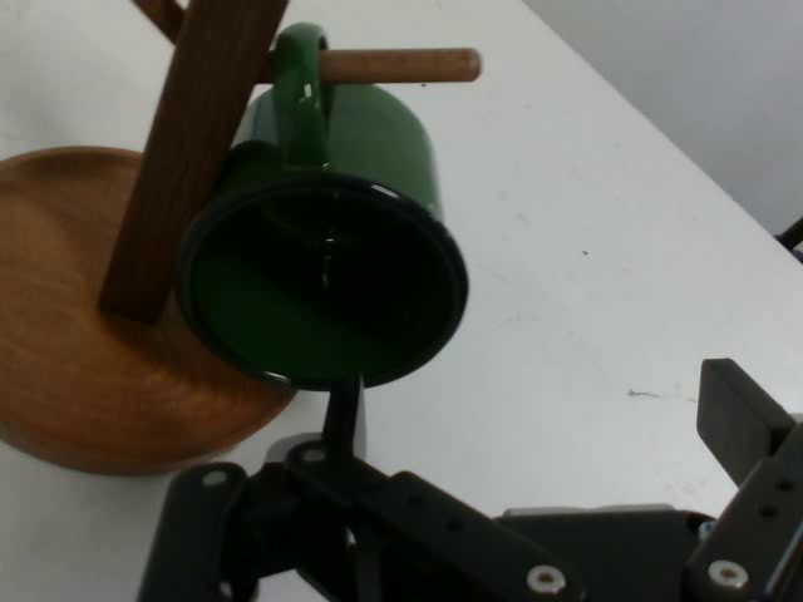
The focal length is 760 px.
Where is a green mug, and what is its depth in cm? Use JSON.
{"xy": [321, 269], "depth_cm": 29.4}
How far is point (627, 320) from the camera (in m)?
0.473
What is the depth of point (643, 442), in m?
0.414
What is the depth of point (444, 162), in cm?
47.9
